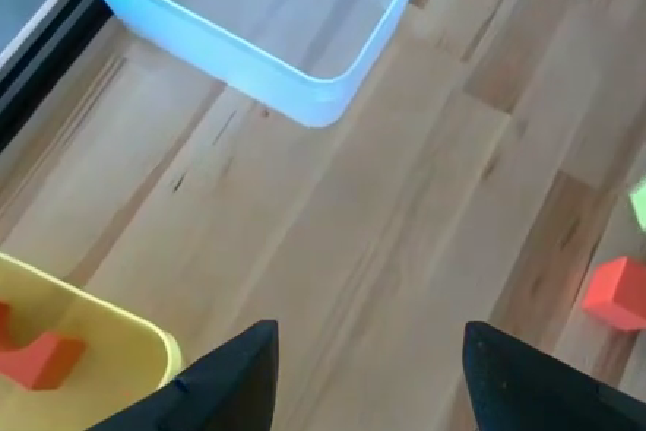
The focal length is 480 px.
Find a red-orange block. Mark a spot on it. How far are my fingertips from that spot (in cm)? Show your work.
Where the fingertips would meet: at (380, 345), depth ≈ 11.0 cm
Red-orange block: at (627, 292), depth ≈ 27.1 cm
Ahead = object depth - fingertip depth = 27.1 - 11.0 = 16.1 cm
Right of the fingertips ≈ 15.8 cm
Down from the fingertips ≈ -0.2 cm
Straight-line distance = √(ahead² + right² + down²) = √(16.1² + 15.8² + (-0.2)²) = 22.6 cm
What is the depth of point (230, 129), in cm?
31.1
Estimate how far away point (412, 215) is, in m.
0.30
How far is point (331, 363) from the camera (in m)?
0.28
